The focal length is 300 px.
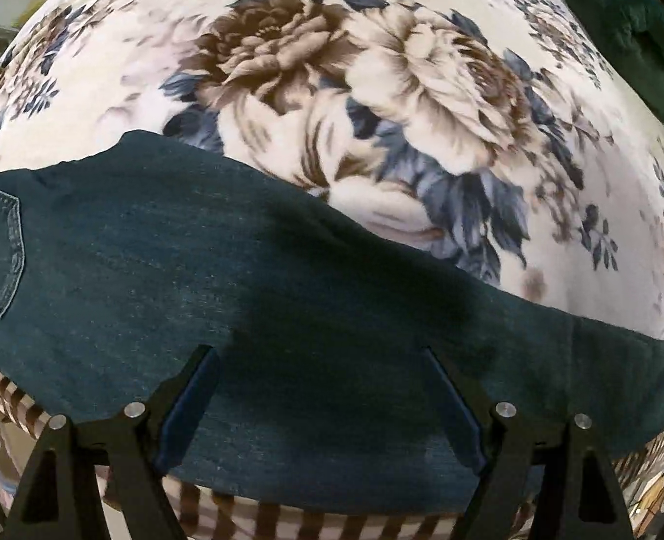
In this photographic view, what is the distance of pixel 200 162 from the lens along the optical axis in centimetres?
17.1

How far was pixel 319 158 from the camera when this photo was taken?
181mm

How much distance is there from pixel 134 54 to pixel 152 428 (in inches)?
12.77

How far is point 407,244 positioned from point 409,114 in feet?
0.312

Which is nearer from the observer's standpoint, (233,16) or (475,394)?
(475,394)

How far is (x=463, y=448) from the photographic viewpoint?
71 millimetres

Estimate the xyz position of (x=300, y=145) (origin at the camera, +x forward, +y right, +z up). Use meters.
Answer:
(0.181, -0.020, 0.080)

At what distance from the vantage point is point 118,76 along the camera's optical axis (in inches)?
7.28

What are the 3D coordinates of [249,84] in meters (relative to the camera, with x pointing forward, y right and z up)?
(0.183, -0.059, 0.136)

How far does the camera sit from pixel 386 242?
0.176 metres

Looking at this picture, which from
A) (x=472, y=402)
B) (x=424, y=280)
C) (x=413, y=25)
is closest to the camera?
(x=472, y=402)

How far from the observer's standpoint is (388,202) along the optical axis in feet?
0.594

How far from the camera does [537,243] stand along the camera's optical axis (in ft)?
0.606

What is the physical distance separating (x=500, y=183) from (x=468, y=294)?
8.7 cm

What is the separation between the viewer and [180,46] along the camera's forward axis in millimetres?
189

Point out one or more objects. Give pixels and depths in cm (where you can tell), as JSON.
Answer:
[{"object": "floral blanket", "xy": [364, 80], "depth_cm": 18.9}, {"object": "dark green cloth", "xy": [632, 32]}]

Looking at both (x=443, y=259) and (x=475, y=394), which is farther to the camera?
(x=443, y=259)

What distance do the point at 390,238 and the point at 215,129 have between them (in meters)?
0.138
